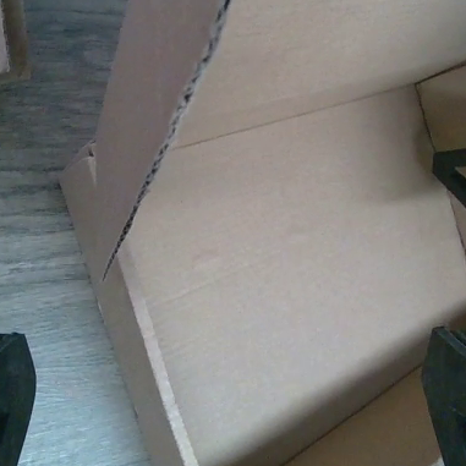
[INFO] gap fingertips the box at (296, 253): 185 mm
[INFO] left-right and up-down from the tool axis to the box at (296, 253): right by 40 mm; down by 80 mm
